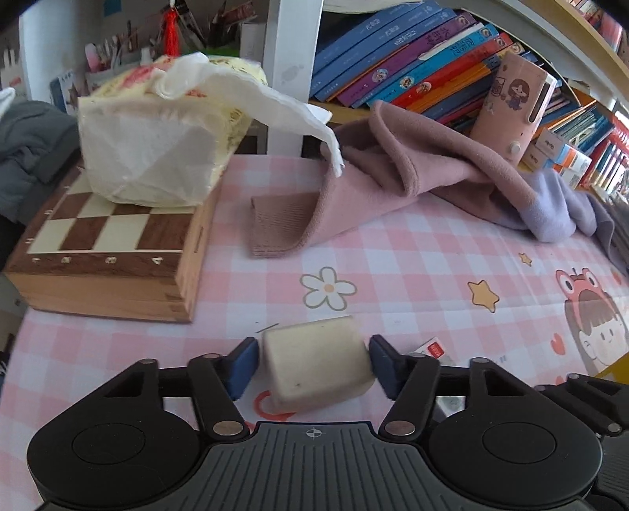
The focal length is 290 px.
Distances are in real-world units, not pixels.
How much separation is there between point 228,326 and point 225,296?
2.4 cm

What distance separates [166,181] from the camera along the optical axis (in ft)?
0.487

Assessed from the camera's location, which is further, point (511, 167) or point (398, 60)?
point (398, 60)

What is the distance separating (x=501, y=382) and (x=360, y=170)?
22.3 cm

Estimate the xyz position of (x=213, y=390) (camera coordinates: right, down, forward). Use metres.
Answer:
(-0.029, 0.034, 0.076)

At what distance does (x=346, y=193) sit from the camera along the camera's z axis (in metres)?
0.228

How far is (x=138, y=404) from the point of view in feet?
0.202

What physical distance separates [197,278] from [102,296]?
0.218ft

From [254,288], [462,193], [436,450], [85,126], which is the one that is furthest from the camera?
[462,193]

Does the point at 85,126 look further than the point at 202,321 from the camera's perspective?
No

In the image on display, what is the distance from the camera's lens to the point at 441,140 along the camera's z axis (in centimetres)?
25.3

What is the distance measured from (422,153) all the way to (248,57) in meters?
0.237

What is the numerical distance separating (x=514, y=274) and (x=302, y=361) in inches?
9.75

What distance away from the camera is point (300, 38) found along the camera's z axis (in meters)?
0.219

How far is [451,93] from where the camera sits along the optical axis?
32.8 centimetres

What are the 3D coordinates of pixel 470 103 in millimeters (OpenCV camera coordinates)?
(231, -251, 342)

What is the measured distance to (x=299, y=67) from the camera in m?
0.243

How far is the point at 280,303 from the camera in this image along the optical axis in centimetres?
19.7

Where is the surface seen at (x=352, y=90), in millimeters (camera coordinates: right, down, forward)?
(48, -241, 336)

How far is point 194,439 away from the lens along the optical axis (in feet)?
0.176

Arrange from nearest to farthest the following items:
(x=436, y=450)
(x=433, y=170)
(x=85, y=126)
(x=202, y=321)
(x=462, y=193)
(x=436, y=450), (x=85, y=126), (x=202, y=321), (x=433, y=170), (x=462, y=193)

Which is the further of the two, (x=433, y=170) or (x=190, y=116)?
(x=433, y=170)

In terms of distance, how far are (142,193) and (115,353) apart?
102 mm
